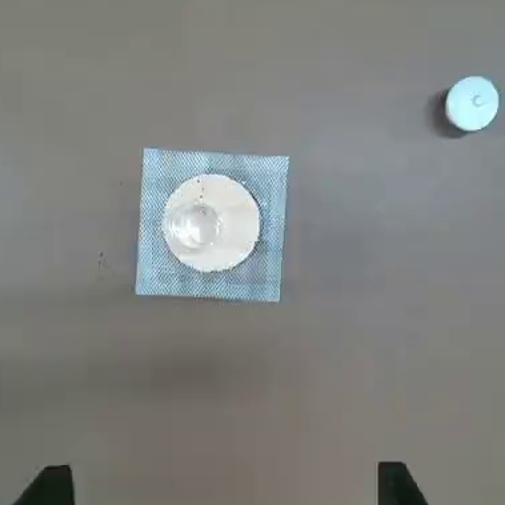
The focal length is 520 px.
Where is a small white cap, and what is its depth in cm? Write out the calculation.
Position in the image: (475, 97)
Endpoints: (472, 76), (472, 131)
Apparent span = 131 - 76 = 55 px
Real span ≈ 5.3 cm
Depth = focal length * real span / apparent span = 520 * 5.3 / 55 = 50.1 cm
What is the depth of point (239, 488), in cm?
60.5
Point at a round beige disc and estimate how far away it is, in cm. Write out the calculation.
Position in the image: (211, 220)
Endpoints: (163, 223), (259, 223)
Apparent span = 259 - 163 = 96 px
Real span ≈ 8.1 cm
Depth = focal length * real span / apparent span = 520 * 8.1 / 96 = 43.9 cm
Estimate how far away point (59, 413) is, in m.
0.603
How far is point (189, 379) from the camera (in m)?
0.592
